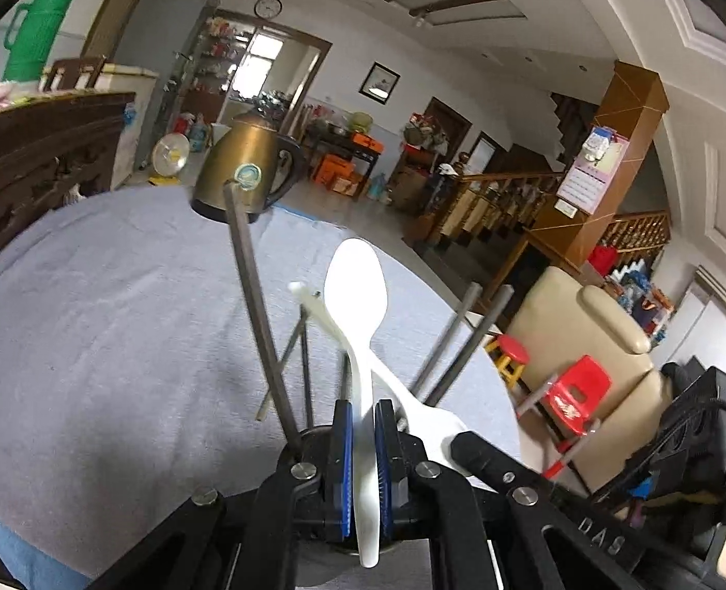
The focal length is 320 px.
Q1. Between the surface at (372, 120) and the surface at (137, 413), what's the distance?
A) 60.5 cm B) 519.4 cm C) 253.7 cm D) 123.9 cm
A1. B)

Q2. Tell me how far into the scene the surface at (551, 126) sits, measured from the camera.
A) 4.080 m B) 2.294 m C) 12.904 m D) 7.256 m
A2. A)

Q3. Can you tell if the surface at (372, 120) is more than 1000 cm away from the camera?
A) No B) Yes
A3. A)

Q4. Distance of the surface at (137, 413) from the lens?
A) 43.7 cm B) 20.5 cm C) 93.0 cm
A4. B)

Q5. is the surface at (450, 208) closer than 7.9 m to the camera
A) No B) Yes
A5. B)

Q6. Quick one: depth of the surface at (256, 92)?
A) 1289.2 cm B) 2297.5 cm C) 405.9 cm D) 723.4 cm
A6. C)

